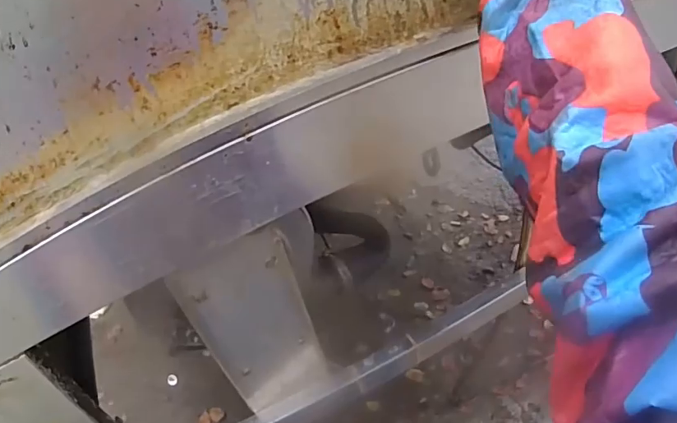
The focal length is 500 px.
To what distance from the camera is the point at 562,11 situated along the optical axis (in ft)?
0.80

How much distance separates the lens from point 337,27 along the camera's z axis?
1.263 feet

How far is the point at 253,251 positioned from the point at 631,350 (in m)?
0.32

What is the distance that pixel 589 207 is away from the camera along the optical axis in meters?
0.20

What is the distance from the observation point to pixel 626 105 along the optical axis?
0.659 feet

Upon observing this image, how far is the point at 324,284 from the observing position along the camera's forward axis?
609mm

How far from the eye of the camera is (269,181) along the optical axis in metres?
0.38

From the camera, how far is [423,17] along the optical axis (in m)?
0.41

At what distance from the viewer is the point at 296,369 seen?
1.890 feet

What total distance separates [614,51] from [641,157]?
0.06 m

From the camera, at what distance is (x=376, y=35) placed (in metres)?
0.40

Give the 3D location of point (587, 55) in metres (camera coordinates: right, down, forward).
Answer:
(0.119, -0.078, 0.215)

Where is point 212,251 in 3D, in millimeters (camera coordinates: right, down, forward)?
(-101, 31, 394)

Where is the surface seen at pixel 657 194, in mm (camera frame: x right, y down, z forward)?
(131, -10, 177)
